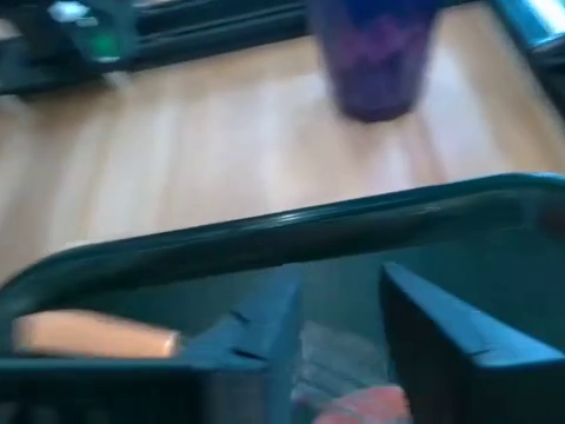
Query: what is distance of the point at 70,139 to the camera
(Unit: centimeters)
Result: 32
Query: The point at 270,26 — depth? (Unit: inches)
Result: 13
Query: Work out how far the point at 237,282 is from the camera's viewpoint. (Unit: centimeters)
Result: 21
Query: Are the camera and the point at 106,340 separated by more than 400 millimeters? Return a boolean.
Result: False
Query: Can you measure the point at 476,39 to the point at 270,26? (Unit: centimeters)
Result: 16
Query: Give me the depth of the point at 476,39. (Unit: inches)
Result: 11
